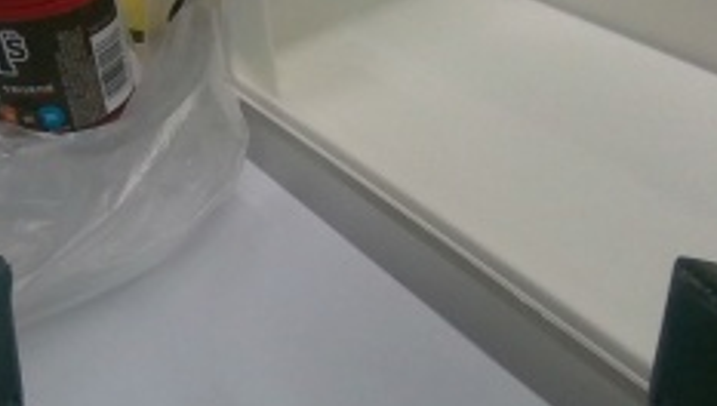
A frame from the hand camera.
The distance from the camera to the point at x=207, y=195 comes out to 216mm.
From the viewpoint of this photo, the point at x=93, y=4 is 239mm away.
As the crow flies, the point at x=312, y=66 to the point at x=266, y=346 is 155mm.
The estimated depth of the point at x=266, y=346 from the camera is 202mm.
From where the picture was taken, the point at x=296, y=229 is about 239mm away.
